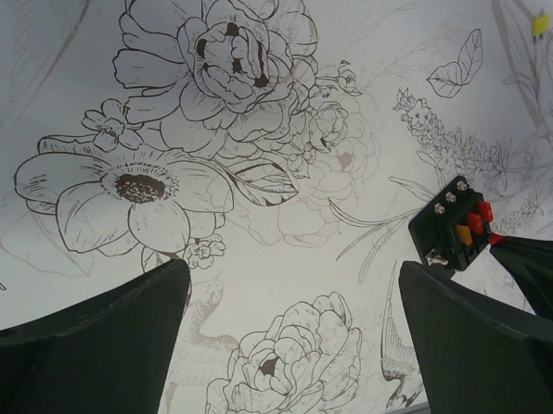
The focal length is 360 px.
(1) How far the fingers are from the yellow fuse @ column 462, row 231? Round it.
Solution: From the end effector fingertips to the yellow fuse @ column 462, row 231 it is 20 centimetres.
